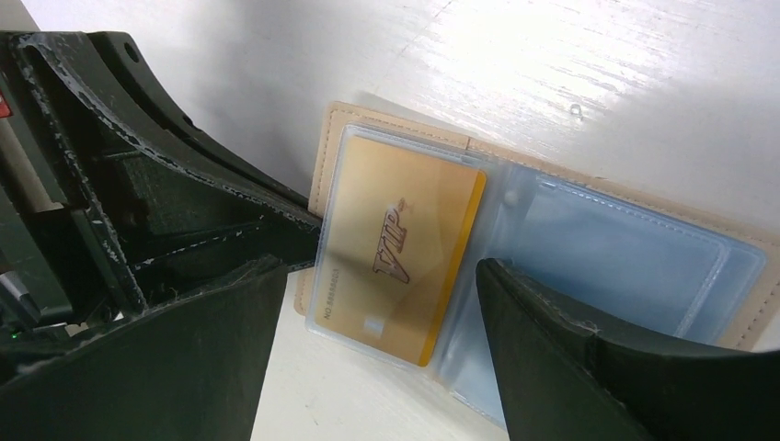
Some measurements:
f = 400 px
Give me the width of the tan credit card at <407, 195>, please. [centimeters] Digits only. 5.6
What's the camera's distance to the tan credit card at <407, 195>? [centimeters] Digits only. 15.2
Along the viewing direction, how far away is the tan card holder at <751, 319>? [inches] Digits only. 4.6
